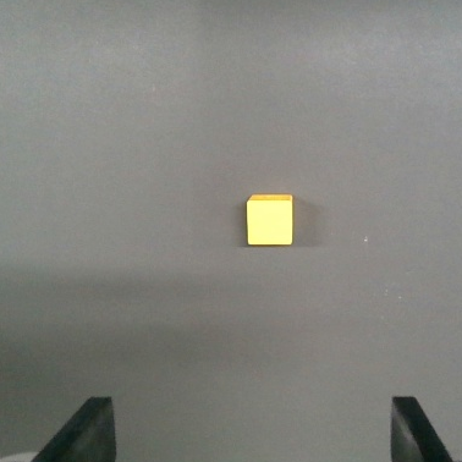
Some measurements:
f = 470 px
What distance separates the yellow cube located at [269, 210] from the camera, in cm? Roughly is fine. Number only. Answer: 53
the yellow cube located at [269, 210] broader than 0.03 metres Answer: yes
